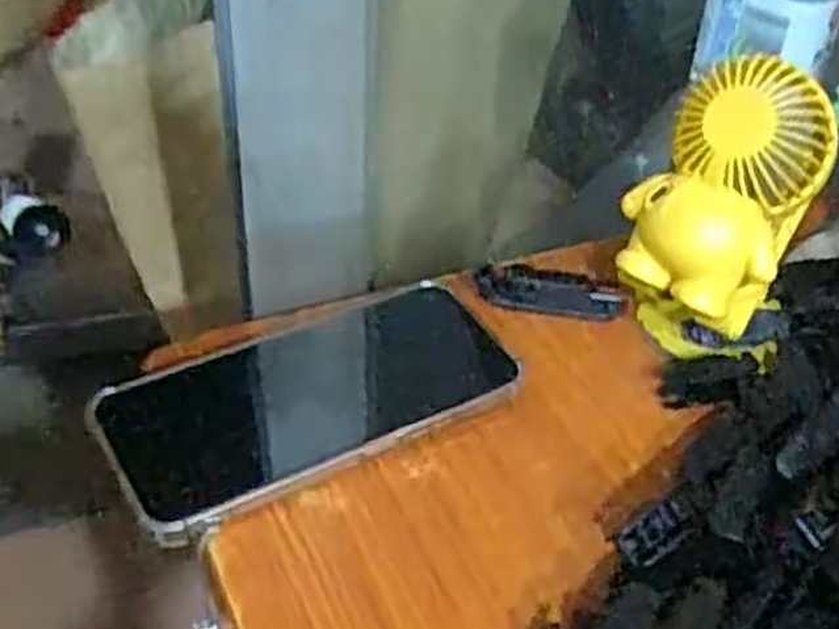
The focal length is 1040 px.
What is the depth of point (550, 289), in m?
0.509
